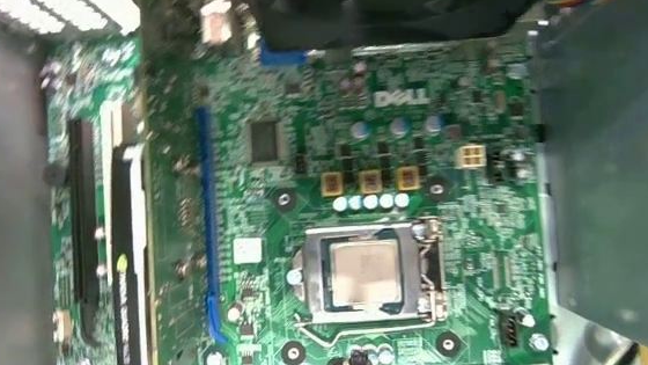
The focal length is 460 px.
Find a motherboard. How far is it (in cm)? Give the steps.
Position in the image: (267, 214)
Opposite edges: (53, 247), (542, 247)
Apparent size = 542 - 53 = 489 px
Real size ≈ 24.3 cm
Depth = focal length * real size / apparent size = 460 * 24.3 / 489 = 22.9 cm
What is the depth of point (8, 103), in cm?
22.1
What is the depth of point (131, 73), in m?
0.23
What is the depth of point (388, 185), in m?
0.22
